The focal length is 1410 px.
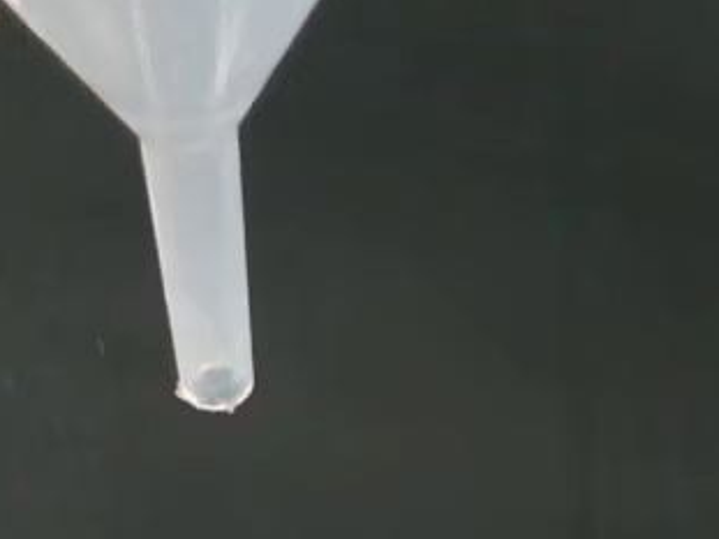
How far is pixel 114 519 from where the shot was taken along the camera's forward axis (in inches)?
18.67

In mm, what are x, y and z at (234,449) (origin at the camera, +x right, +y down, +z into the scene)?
(-45, 65, 506)

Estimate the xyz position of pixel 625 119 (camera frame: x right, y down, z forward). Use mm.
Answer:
(126, -71, 696)

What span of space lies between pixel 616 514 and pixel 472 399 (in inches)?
2.72

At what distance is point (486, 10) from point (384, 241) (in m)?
0.18

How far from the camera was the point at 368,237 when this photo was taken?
59.8 cm

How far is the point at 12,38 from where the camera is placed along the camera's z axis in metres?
0.63

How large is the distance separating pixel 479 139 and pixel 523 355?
127mm

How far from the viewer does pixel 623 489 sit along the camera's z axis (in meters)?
0.54

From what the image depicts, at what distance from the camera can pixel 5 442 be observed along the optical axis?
0.48 m

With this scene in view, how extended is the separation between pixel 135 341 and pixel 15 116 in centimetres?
12.8

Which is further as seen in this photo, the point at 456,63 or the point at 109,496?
the point at 456,63

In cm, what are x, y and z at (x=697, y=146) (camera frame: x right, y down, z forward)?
(16.0, -5.8, 69.4)

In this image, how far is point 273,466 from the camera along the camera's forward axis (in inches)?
19.91

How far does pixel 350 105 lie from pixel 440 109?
0.04 meters

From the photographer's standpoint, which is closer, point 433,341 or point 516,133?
point 433,341

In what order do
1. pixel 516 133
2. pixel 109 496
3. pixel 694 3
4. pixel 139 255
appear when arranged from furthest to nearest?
pixel 694 3 → pixel 516 133 → pixel 139 255 → pixel 109 496

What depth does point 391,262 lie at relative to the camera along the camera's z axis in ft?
1.94

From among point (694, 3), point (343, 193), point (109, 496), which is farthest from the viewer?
point (694, 3)

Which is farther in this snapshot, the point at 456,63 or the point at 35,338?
the point at 456,63

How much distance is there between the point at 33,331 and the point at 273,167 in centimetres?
14.3

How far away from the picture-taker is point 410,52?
2.268 feet

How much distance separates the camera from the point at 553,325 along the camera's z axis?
1.936 ft
